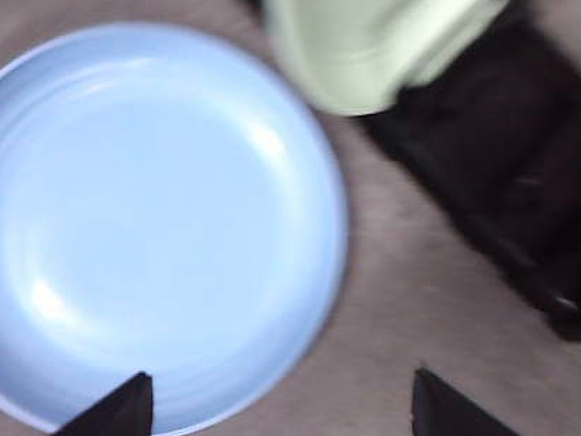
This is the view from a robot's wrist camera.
Question: How far forward of the tool tip is the blue plate located at column 130, row 220, along the tool axis? I need it in centimetres.
Answer: 20.5 centimetres

Question: Q: lateral offset of the blue plate located at column 130, row 220 from the end effector's fingertips. I need it in centimetres.
Answer: 7.8 centimetres to the left

